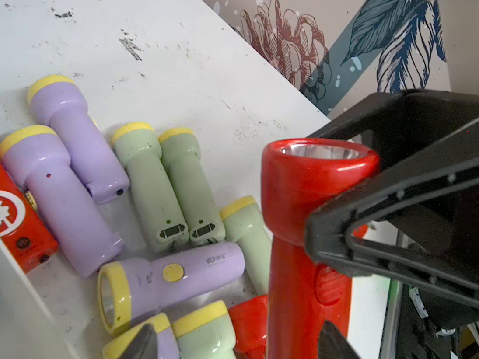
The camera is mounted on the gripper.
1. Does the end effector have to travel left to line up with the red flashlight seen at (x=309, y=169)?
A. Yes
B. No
B
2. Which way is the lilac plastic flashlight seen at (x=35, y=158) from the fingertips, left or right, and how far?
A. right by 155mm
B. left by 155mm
B
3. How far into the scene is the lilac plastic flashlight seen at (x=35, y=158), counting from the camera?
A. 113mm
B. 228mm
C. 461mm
B
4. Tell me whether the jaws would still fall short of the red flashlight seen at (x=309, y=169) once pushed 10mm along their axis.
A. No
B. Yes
B
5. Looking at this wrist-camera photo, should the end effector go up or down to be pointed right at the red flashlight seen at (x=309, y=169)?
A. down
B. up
B
